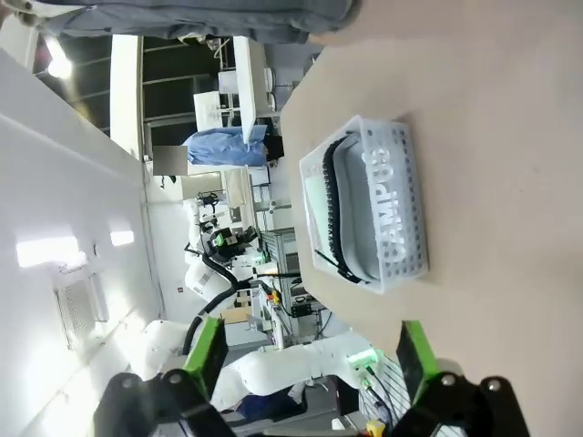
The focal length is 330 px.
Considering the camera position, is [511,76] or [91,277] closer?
[511,76]

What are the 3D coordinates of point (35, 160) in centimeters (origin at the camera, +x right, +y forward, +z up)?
(-210.0, 207.8, 54.0)

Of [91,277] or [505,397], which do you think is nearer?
[505,397]

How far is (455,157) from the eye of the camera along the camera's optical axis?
1.018 feet

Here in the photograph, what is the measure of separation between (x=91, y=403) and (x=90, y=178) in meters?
2.42

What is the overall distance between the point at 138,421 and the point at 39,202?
2.91 metres

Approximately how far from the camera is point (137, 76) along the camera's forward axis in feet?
16.21

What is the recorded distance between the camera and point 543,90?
0.608 feet

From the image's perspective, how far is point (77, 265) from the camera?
2.73 metres

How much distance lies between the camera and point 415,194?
384 mm

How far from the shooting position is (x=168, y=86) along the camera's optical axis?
5330mm

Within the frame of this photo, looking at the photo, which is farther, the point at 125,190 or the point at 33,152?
the point at 125,190

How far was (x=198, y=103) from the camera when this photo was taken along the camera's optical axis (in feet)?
13.98

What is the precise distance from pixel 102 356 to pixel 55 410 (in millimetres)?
1111

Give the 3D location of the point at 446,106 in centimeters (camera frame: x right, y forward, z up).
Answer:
(16.4, 30.6, 12.8)

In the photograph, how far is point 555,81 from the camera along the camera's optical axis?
0.562 ft

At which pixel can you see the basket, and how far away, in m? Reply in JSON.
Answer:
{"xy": [396, 214], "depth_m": 0.382}

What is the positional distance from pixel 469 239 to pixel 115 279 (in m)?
4.18
